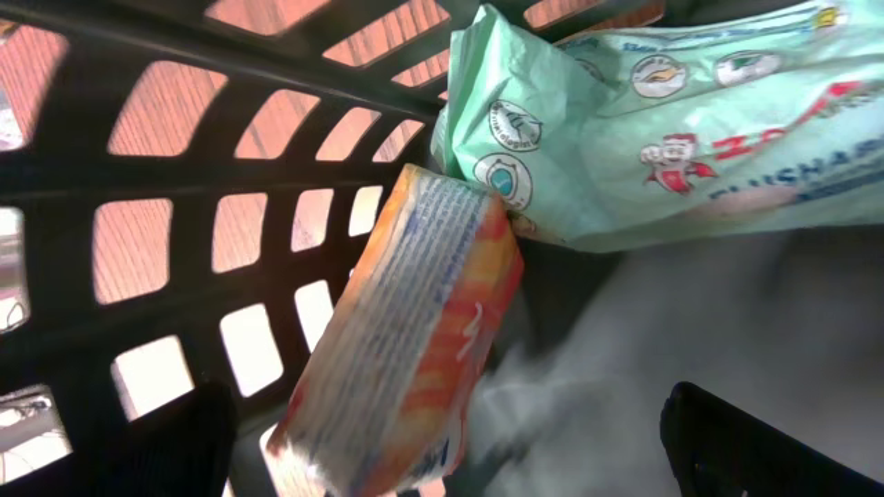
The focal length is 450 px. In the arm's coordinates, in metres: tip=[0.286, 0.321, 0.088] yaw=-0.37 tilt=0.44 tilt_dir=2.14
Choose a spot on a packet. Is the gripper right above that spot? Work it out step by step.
Packet: at (373, 427)
Going straight down, the gripper lands at: (443, 404)
Gap right in the image ~ -0.011 m
Gap up in the image ~ -0.002 m
Image right, in the arm's axes = (cos(yaw), sin(yaw)) = (cos(-0.37), sin(-0.37)) = (0.932, -0.362)
Image up, in the arm's axes = (-sin(yaw), cos(yaw)) = (0.362, 0.932)
Move = gap right * image right + gap up * image up = -0.011 * (0.932, -0.362) + (-0.002) * (0.362, 0.932) = (-0.011, 0.002) m
Goal = tip + move = (0.286, 0.321) + (-0.011, 0.002) = (0.275, 0.323) m
Length of the move = sqrt((-0.011)**2 + 0.002**2) = 0.011 m
Lined up (within 0.02 m)? 0.011 < 0.02, so yes
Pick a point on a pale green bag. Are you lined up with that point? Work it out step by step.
Pale green bag: at (652, 135)
Going straight down, the gripper lands at: (443, 404)
Gap right in the image ~ 0.037 m
Gap up in the image ~ 0.056 m
Image right, in the arm's axes = (cos(yaw), sin(yaw)) = (cos(-0.37), sin(-0.37)) = (0.932, -0.362)
Image up, in the arm's axes = (-sin(yaw), cos(yaw)) = (0.362, 0.932)
Move = gap right * image right + gap up * image up = 0.037 * (0.932, -0.362) + 0.056 * (0.362, 0.932) = (0.055, 0.039) m
Goal = tip + move = (0.286, 0.321) + (0.055, 0.039) = (0.341, 0.360) m
Length of the move = sqrt(0.055**2 + 0.039**2) = 0.067 m
Lined up (within 0.02 m)? 0.067 >= 0.02, so no
